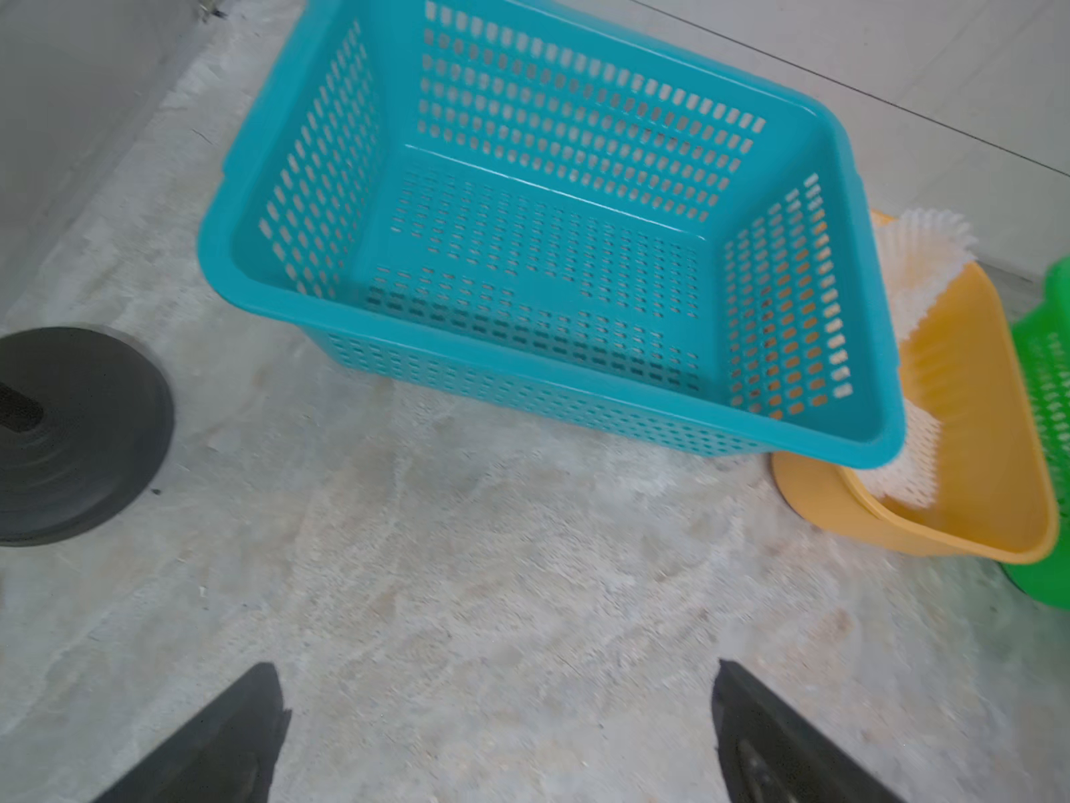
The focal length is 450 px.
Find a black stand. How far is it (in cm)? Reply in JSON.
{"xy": [36, 438], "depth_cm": 22.7}
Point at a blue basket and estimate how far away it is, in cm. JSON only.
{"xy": [560, 381], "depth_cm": 19.5}
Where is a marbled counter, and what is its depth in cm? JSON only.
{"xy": [503, 557], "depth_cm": 26.3}
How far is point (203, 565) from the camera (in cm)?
23.3
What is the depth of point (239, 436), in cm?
25.7
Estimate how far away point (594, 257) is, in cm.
35.6
